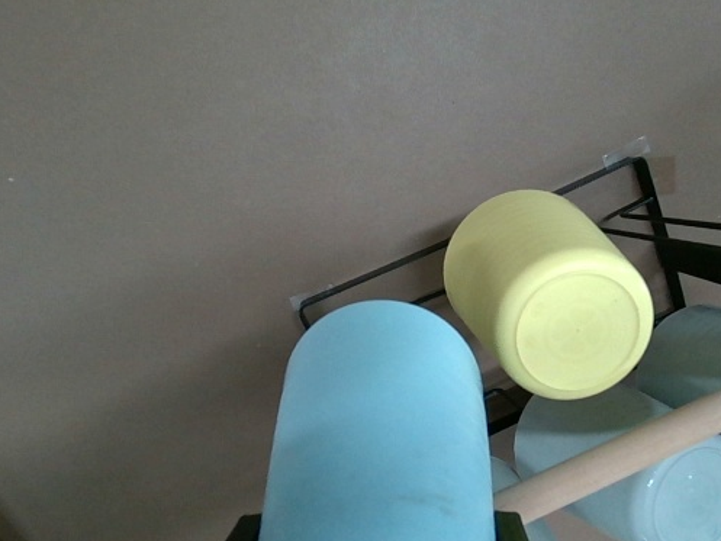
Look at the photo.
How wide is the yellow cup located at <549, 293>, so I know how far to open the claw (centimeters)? about 5.9 centimetres
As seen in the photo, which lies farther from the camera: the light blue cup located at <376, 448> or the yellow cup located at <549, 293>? the yellow cup
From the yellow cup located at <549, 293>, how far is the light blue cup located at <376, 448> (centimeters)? about 8.8 centimetres
